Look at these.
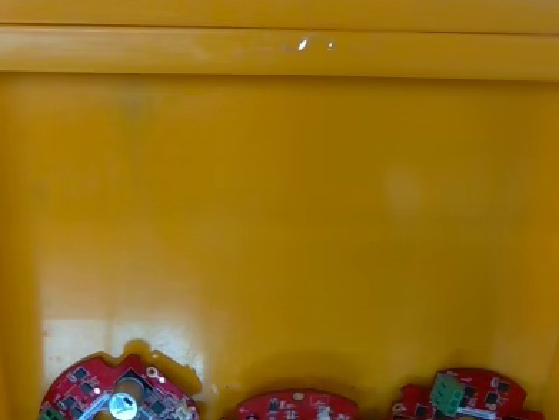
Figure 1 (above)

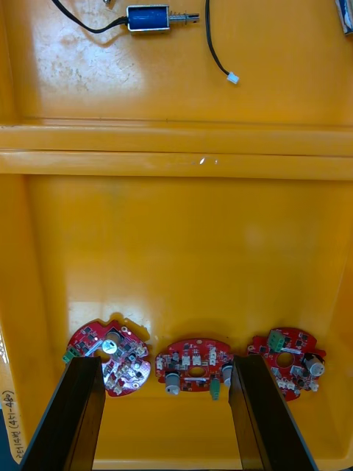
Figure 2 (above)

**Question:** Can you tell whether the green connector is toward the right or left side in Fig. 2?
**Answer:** right

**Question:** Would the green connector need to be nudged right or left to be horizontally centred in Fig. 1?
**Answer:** left

